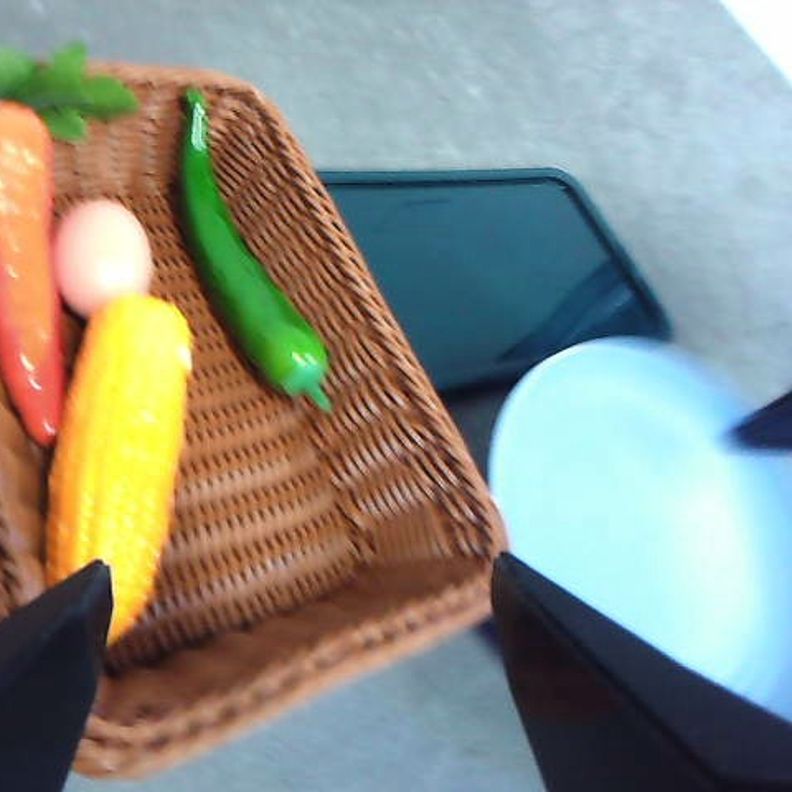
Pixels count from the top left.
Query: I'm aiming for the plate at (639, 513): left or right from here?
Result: right
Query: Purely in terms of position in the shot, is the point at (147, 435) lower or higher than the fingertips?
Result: higher
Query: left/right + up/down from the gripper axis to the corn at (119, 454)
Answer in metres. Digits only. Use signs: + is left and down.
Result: [+0.069, +0.045]
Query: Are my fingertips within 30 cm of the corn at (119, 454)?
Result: yes
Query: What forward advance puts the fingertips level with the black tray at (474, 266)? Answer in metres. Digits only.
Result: 0.391
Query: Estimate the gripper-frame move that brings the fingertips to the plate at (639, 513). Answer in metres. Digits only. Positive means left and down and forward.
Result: [-0.191, +0.143, +0.276]
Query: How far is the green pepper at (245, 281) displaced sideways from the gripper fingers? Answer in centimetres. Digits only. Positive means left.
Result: +3.0
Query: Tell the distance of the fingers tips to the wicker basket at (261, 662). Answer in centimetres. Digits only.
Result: 15.1
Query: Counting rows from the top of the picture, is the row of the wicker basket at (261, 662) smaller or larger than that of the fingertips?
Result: larger
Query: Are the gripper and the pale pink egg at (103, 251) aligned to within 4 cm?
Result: no
